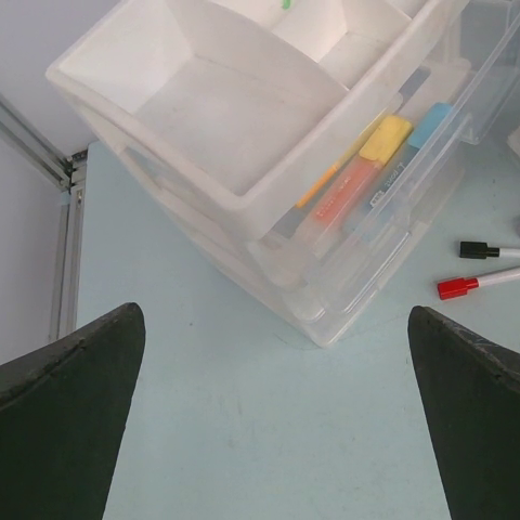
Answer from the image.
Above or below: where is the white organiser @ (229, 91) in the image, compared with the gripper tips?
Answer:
Above.
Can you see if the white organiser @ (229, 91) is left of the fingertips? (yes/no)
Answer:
Yes.
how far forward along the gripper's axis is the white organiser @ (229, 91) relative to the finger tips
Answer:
21.4 cm.
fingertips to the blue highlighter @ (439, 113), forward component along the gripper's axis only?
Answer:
20.7 cm.
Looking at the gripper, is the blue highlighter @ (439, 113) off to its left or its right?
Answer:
Right.
